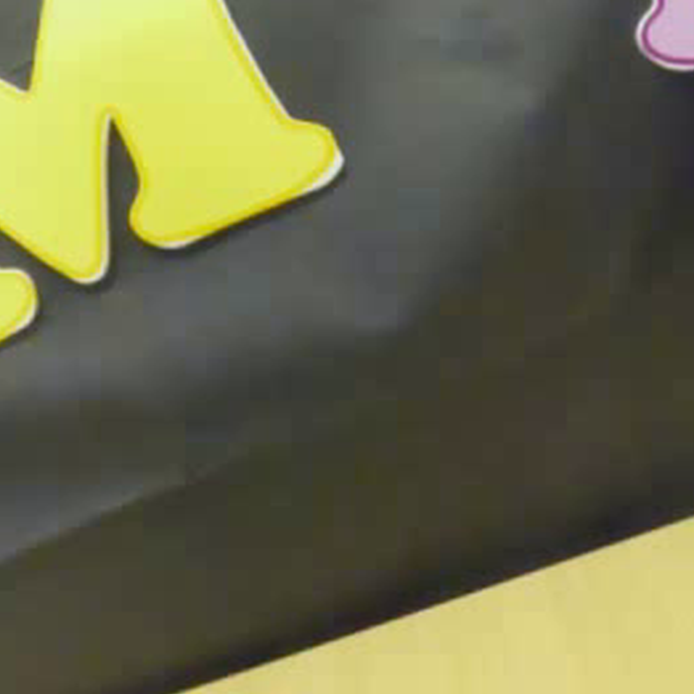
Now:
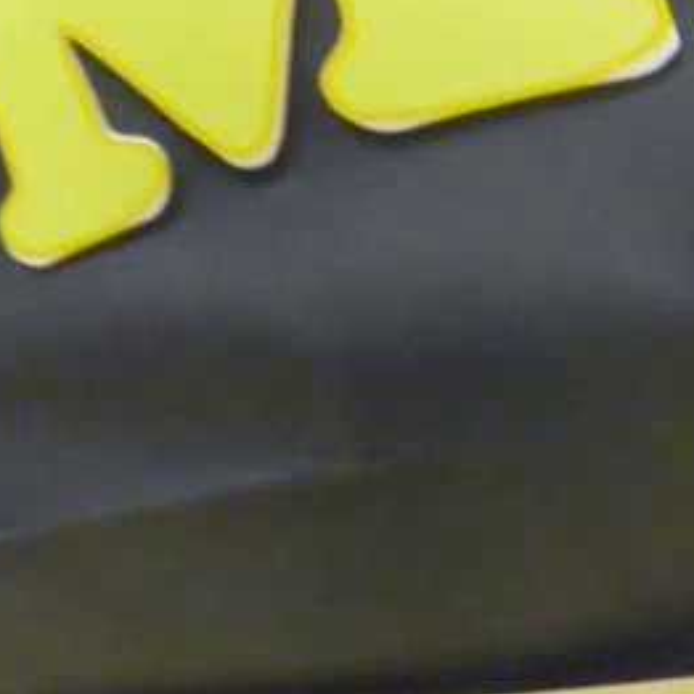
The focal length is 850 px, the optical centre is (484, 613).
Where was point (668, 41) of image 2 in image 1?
[336, 161]
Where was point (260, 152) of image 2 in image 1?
[96, 272]
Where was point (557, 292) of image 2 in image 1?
[295, 337]
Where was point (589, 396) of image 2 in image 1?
[329, 402]
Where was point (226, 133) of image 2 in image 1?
[72, 261]
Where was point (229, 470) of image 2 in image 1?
[96, 499]
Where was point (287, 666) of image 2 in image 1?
[159, 653]
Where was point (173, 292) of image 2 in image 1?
[45, 376]
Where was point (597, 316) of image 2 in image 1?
[323, 348]
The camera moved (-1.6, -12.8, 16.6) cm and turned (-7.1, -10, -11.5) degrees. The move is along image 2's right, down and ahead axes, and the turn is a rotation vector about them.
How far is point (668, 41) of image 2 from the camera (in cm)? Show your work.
Same point in image 1: (336, 161)
Lens distortion: too large to triangulate
Estimated depth: about 26.2 cm
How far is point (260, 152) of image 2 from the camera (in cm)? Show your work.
Same point in image 1: (96, 272)
Lens distortion: too large to triangulate
Estimated depth: about 32.2 cm
